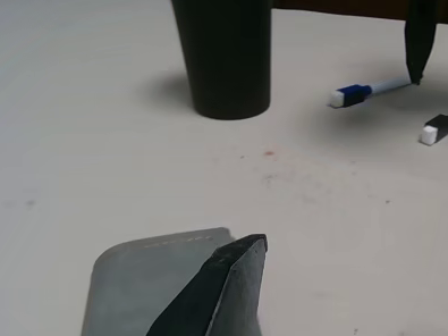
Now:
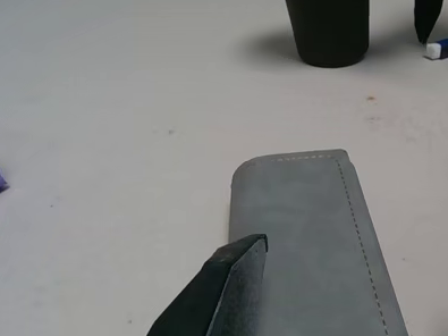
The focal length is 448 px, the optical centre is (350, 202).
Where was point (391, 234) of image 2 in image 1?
[285, 321]
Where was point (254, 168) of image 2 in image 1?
[116, 259]
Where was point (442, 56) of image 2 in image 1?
[346, 104]
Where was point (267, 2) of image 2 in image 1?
[164, 45]
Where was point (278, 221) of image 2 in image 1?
[138, 330]
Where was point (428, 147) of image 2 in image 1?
[328, 209]
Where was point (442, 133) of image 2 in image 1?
[344, 192]
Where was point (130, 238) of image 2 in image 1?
out of view
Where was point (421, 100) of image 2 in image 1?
[323, 154]
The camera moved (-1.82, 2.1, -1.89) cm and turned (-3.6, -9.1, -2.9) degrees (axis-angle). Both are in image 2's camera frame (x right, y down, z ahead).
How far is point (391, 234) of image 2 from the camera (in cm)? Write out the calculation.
Same point in image 1: (285, 321)
Lens distortion: small
Without the rotation = (285, 321) rotated by (3.6, 9.1, 2.9) degrees = (352, 289)
Shift in y = 289 - 234 = 55 px
Pixels from centre = 289 - 202 = 87 px
Depth = (focal length · move down - pixels from centre · move ahead) / shift = (448 · 2.1 - 87 · (-1.89)) / 55 = (940.8 - (-164.43)) / 55 = 1105.23 / 55 = 20.1 cm
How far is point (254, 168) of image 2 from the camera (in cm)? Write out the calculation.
Same point in image 1: (116, 259)
Lens distortion: small
Without the rotation = (116, 259) rotated by (3.6, 9.1, 2.9) degrees = (200, 218)
Shift in x = 200 - 254 = -54 px
Pixels from centre = 200 - 350 = -150 px
Depth = (focal length · move right - pixels from centre · move ahead) / shift = (448 · (-1.82) - (-150) · (-1.89)) / (-54) = (-815.36 - 283.5) / (-54) = -1098.86 / (-54) = 20.3 cm
